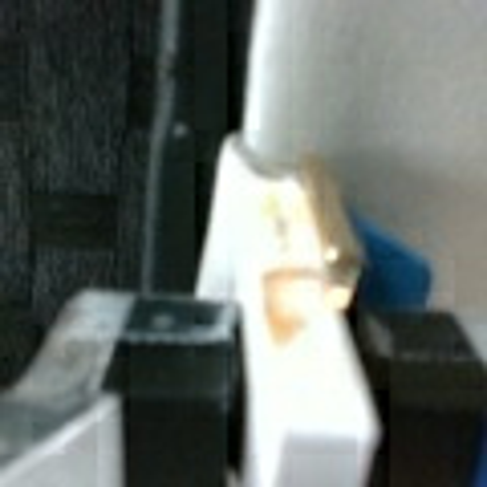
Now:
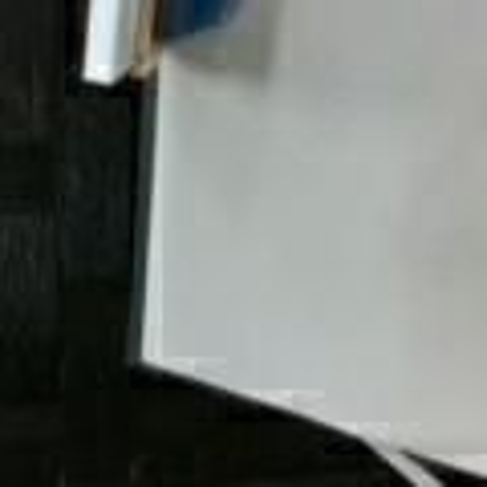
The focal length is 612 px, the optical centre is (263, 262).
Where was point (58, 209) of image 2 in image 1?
[118, 246]
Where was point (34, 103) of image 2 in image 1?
[106, 164]
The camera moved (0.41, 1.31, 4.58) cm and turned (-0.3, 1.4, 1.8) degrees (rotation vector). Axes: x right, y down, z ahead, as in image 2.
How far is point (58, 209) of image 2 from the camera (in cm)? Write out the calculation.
In image 1: (118, 246)
Lens distortion: small
With the camera's turn undone = (118, 246) rotated by (0.3, -1.4, -1.8) degrees = (102, 248)
Disparity in x = 102 - 58 = 44 px
Pixels from centre = 102 - 263 = -161 px
Depth = (focal length * move right - pixels from centre * move ahead) / disparity = (612 * 0.41 - (-161) * 4.58) / 44 = (250.92 - (-737.38)) / 44 = 988.3 / 44 = 22.5 cm
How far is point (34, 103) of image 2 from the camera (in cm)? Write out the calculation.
In image 1: (106, 164)
Lens distortion: small
With the camera's turn undone = (106, 164) rotated by (0.3, -1.4, -1.8) degrees = (87, 165)
Disparity in y = 165 - 103 = 62 px
Pixels from centre = 165 - 262 = -97 px
Depth = (focal length * move down - pixels from centre * move ahead) / disparity = (612 * 1.31 - (-97) * 4.58) / 62 = (801.72 - (-444.26)) / 62 = 1245.98 / 62 = 20.1 cm
